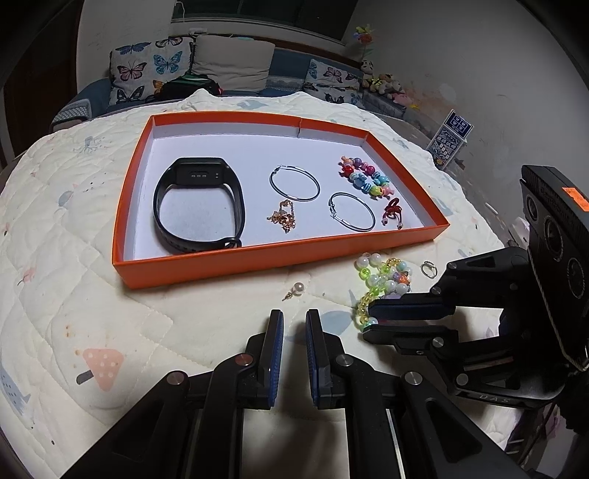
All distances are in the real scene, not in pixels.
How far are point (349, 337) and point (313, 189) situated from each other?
14.0 centimetres

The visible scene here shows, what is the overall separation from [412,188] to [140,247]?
11.53 inches

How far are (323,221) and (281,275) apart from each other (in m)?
0.07

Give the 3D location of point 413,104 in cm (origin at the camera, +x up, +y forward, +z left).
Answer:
(143.0, 155.5, -110.6)

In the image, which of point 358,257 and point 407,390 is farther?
point 358,257

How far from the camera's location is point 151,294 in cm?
11.6

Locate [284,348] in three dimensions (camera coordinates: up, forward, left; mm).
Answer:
(-52, 123, 6)

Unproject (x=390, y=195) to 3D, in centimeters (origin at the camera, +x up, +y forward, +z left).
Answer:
(7.4, 25.4, -11.6)

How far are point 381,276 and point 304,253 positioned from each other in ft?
0.23

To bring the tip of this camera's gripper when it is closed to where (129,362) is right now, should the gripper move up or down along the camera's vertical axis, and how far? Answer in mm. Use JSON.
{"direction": "down", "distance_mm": 23}

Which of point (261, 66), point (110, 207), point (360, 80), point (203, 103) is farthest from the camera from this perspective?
point (360, 80)

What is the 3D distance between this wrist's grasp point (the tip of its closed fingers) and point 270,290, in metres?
0.02

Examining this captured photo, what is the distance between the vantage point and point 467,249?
0.24 m

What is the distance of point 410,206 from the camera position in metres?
0.26

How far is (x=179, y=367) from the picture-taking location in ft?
0.32

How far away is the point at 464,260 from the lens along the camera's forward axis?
139 millimetres

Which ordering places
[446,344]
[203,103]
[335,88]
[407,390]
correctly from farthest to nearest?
1. [335,88]
2. [203,103]
3. [446,344]
4. [407,390]

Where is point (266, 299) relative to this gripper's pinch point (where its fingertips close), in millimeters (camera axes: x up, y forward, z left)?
(9, 7, 18)

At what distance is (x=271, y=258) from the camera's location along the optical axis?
13.4 centimetres

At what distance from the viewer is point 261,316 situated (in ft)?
0.43

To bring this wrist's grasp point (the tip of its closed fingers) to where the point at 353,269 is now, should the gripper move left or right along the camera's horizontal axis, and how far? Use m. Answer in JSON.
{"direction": "right", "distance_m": 0.045}

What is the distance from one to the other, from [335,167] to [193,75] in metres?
1.58

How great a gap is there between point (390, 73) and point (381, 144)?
2314mm

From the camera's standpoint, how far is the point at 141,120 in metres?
0.22

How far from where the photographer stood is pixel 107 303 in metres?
0.10

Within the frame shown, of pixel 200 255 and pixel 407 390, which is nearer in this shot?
pixel 407 390
